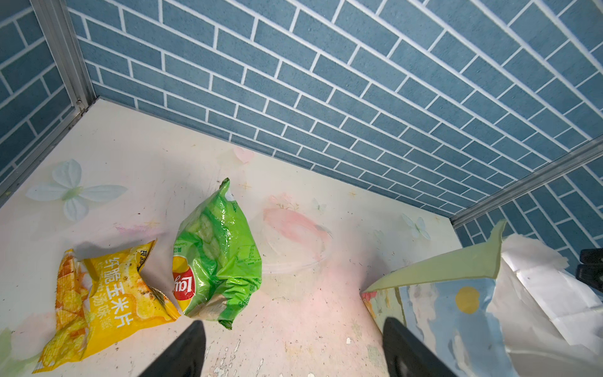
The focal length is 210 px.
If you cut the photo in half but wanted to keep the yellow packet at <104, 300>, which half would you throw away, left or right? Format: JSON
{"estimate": "right"}
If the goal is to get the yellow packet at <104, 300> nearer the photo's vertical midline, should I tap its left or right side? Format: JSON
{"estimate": "left"}
